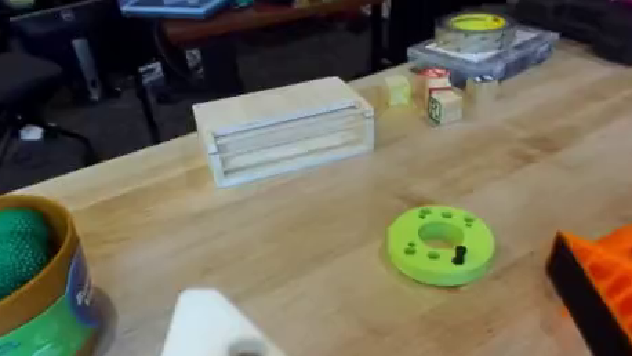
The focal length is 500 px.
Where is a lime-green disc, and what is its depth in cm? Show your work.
Pixel: (439, 238)
Endpoints: (387, 245), (494, 245)
Size in the image = 494 - 387 = 107 px
Actual size ≈ 8.7 cm
Depth = focal length * actual size / size in the image = 500 * 8.7 / 107 = 40.7 cm
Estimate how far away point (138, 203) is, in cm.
52.9
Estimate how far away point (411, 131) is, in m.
0.608
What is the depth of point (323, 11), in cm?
149.4
